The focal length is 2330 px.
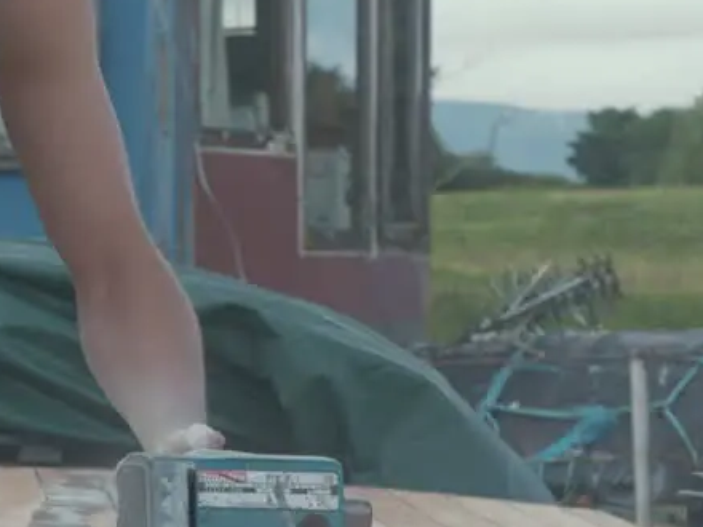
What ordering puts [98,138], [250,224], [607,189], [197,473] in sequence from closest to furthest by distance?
[197,473]
[98,138]
[250,224]
[607,189]

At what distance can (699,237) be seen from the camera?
101 feet

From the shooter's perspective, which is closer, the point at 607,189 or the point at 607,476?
the point at 607,476

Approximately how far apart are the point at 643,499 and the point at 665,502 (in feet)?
1.86

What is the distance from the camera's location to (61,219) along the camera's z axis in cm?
261

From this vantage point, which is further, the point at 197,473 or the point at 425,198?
the point at 425,198

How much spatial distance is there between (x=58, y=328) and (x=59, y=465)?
0.99 ft

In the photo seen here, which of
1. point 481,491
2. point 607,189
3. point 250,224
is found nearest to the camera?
point 481,491

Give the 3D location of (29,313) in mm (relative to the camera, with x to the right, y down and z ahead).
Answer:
(-698, 108, 5033)

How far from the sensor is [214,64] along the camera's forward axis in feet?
19.3

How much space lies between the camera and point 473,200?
94.2 ft

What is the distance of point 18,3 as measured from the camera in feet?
7.85

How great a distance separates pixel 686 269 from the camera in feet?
93.2

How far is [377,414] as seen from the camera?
5.01 m

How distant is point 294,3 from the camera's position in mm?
6087

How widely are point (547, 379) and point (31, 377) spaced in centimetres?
230

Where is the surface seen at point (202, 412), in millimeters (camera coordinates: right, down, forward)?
(-162, 163, 2539)

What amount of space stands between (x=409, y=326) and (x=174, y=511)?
4944 mm

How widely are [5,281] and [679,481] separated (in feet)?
7.48

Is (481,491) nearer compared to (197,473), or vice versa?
(197,473)

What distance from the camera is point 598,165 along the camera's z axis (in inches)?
1507

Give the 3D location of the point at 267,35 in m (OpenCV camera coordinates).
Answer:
(-0.22, -0.59, 6.07)

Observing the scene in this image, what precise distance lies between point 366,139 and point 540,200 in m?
25.9
